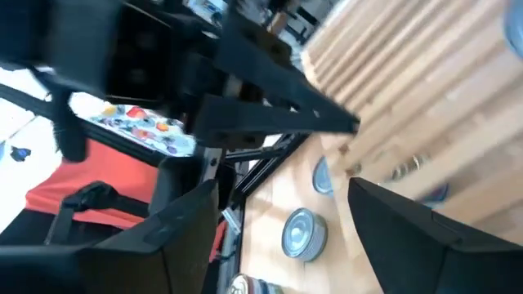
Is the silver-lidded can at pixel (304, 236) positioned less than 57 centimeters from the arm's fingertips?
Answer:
Yes.
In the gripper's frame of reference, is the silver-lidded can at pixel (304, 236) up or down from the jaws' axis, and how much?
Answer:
24.5 centimeters down.
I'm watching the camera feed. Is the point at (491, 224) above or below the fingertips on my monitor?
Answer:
Below.
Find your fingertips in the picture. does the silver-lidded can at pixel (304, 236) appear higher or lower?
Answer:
Lower.
